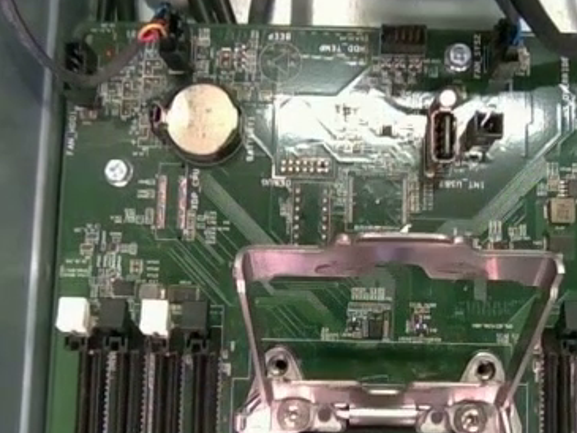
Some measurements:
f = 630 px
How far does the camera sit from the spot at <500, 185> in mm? 172
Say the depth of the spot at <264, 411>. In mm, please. 164
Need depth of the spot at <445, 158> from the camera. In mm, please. 163
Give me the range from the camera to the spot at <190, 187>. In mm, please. 179
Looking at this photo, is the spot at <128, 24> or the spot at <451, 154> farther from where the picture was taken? spot at <128, 24>
